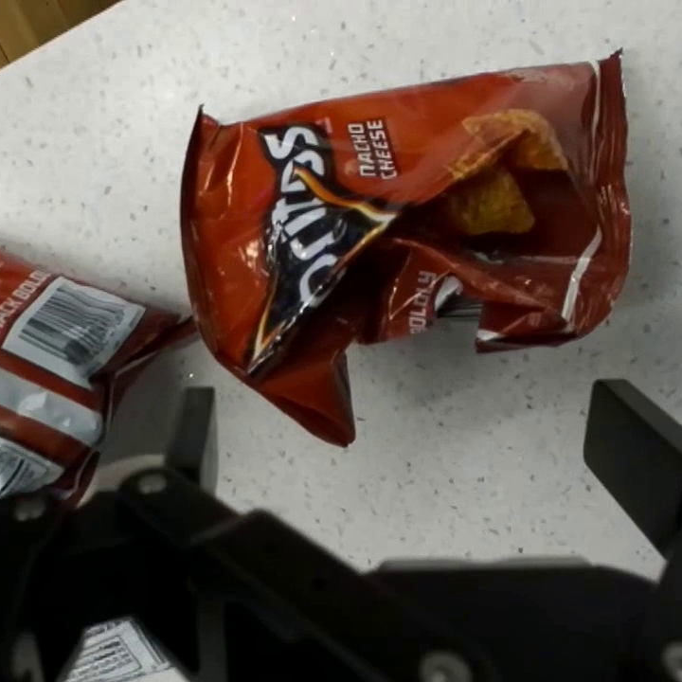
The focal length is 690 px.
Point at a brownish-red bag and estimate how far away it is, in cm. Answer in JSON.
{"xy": [403, 206], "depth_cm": 19.1}
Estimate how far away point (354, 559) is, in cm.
28.1
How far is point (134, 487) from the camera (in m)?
0.11
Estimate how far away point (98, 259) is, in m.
0.27
